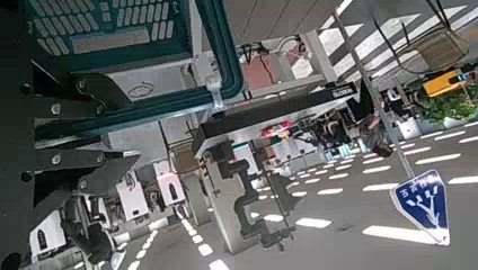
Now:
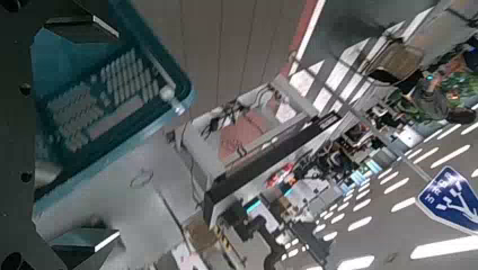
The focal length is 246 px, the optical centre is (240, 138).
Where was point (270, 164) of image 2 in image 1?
[270, 117]
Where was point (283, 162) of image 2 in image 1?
[284, 118]
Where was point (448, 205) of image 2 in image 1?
[417, 203]
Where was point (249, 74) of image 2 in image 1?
[286, 19]
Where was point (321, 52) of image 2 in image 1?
[364, 14]
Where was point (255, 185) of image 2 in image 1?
[250, 131]
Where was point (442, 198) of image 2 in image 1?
[415, 196]
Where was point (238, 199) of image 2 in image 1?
[229, 140]
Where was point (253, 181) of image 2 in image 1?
[249, 128]
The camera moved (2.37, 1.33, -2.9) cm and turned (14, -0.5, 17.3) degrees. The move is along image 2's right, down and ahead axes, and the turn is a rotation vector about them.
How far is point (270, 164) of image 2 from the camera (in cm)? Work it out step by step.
In image 1: (270, 117)
Lens distortion: small
Corrected for the turn = (270, 117) rotated by (-14, 0.5, -17.3) degrees = (274, 168)
Disparity in x = 274 - 270 = 4 px, too small to triangulate
Estimated depth: about 157.8 cm
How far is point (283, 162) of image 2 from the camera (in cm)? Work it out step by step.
In image 1: (284, 118)
Lens distortion: small
Corrected for the turn = (284, 118) rotated by (-14, 0.5, -17.3) degrees = (287, 165)
Disparity in x = 287 - 283 = 4 px, too small to triangulate
Estimated depth: about 169.8 cm
